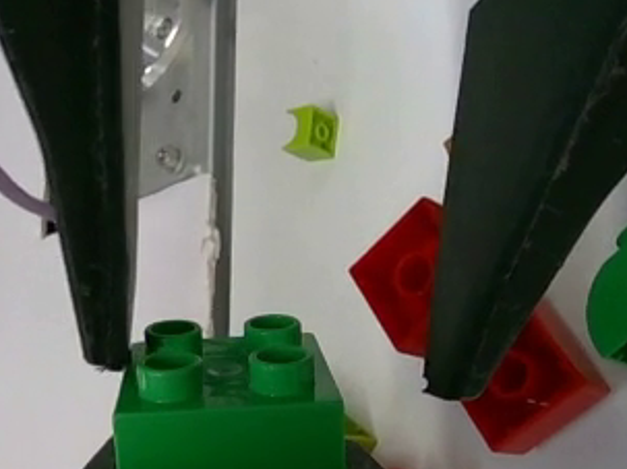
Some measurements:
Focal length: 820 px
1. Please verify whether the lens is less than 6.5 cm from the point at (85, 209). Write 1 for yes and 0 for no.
0
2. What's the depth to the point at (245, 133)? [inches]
13.8 in.
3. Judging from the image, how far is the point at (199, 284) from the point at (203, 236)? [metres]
0.021 m.
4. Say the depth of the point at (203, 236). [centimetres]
34.4 cm.
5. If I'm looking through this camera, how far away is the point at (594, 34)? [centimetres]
9.1 cm.
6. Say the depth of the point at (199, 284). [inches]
13.3 in.
